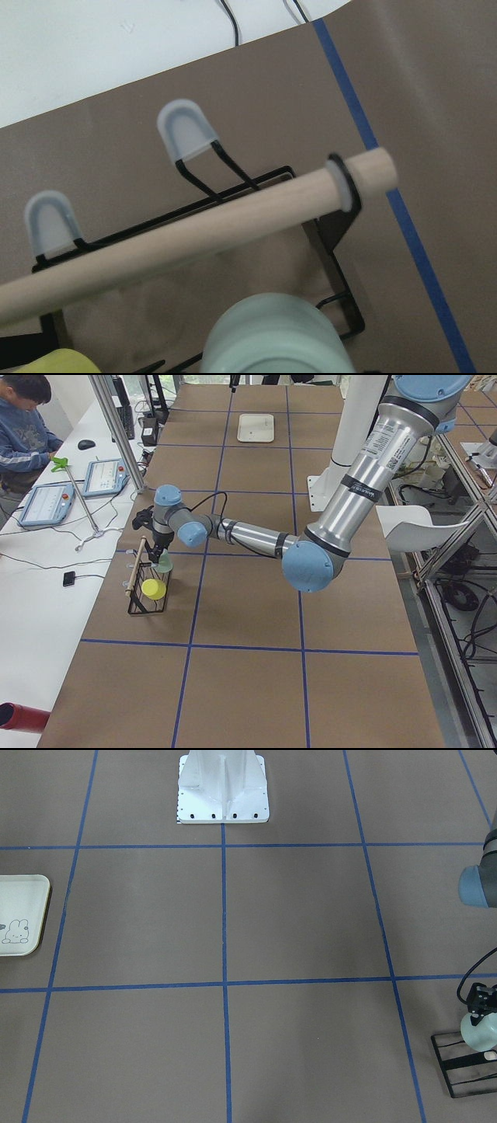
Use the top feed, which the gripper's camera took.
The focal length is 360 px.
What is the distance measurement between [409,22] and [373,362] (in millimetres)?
281

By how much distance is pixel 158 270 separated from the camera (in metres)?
0.11

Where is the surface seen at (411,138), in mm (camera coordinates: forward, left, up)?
(291, -131, 40)

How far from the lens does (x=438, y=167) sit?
11.10 inches

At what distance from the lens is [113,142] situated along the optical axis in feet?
1.08

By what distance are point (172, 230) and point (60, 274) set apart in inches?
1.46

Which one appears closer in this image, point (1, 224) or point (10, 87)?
point (1, 224)

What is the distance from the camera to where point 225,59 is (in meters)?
0.33

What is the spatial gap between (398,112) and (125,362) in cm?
29.4

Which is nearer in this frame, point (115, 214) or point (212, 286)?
point (212, 286)

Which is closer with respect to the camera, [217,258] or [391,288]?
[391,288]

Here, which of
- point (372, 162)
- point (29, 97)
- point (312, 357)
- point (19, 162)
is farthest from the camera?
point (29, 97)

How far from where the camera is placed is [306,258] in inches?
10.90

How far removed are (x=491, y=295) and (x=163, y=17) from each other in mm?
469

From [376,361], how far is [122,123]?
0.29 m

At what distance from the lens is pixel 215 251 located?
112mm

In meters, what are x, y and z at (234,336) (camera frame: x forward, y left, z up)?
(0.158, 0.006, -0.065)

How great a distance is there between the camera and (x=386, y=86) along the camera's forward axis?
1.003 feet

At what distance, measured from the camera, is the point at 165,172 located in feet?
1.03

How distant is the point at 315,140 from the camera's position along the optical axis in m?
0.30

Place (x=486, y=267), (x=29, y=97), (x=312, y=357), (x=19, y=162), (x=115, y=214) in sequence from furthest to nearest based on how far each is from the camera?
(x=29, y=97) > (x=19, y=162) > (x=115, y=214) > (x=486, y=267) > (x=312, y=357)

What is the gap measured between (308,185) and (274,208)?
13 millimetres

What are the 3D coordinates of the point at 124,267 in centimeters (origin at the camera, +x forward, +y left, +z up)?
(10.9, 3.7, -2.4)
